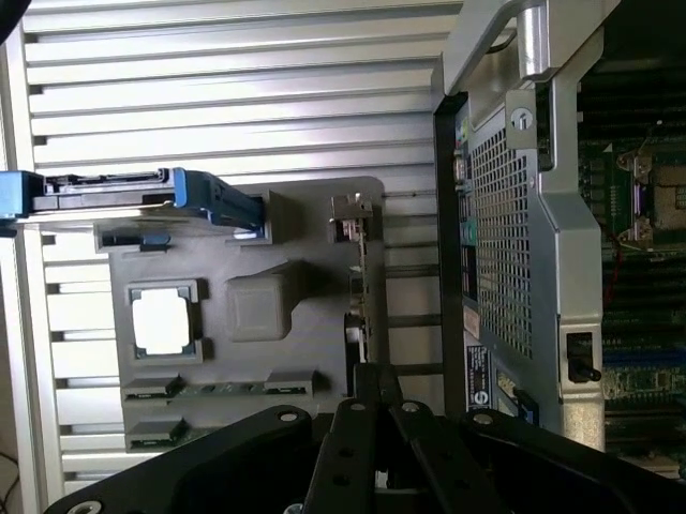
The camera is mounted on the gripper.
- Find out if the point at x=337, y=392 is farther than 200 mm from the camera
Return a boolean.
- True
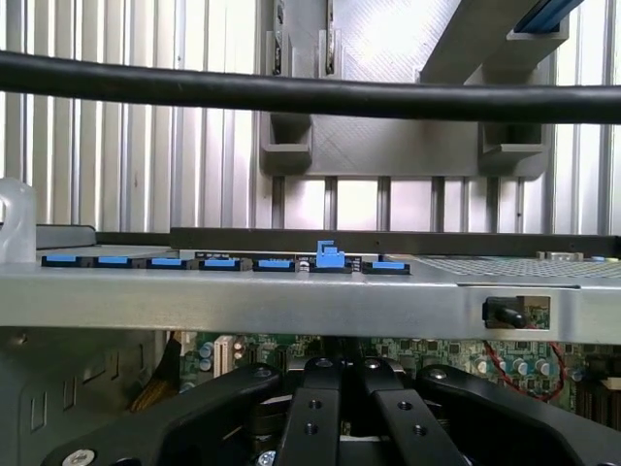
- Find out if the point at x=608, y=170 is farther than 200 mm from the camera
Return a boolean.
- True
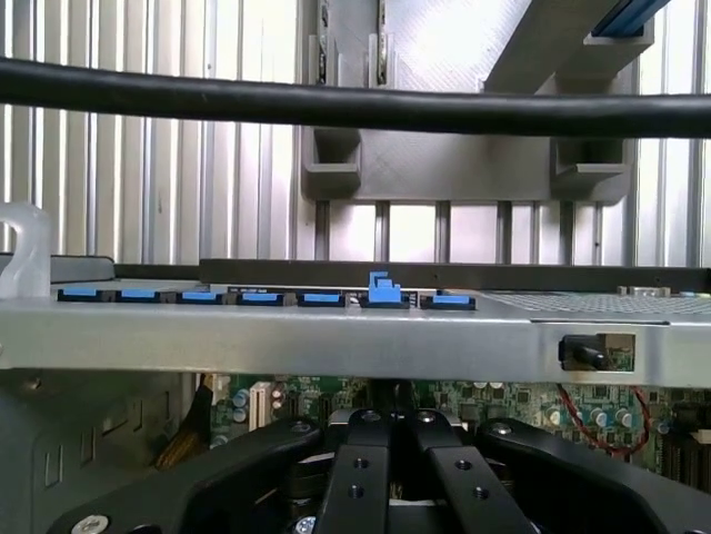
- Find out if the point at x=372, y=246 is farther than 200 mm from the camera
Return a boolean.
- True
